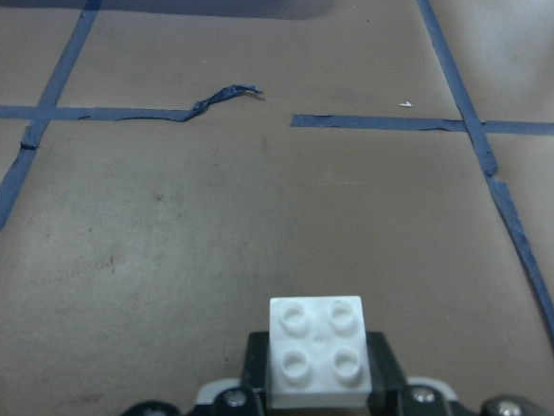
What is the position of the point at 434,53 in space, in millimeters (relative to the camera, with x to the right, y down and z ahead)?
(106, -104, 293)

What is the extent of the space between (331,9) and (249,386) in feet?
0.919

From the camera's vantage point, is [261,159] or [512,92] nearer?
[261,159]

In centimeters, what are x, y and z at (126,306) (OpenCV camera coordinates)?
(-6.0, 4.0, 17.9)

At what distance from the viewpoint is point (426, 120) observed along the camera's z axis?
0.830 feet

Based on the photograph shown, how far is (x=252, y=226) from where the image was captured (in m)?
0.204

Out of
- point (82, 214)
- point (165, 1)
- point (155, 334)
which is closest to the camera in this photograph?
point (155, 334)

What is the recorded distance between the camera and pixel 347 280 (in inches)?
7.48

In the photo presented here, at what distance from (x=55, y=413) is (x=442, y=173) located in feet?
0.659

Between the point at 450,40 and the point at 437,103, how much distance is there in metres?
0.073

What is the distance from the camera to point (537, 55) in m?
0.299

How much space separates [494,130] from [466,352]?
13.7 centimetres

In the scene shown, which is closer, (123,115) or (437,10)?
(123,115)

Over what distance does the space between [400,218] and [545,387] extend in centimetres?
8.9

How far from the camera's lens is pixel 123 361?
0.166 m

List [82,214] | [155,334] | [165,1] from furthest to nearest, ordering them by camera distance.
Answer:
[165,1], [82,214], [155,334]

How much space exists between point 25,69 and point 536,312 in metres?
0.299

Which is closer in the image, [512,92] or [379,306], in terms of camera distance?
[379,306]

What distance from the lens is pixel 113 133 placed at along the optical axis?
0.235 metres

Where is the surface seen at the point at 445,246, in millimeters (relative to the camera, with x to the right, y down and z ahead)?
(78, 18, 202)

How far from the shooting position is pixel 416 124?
25.0 cm

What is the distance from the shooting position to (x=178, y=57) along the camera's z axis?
0.906ft

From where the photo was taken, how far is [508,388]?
166mm
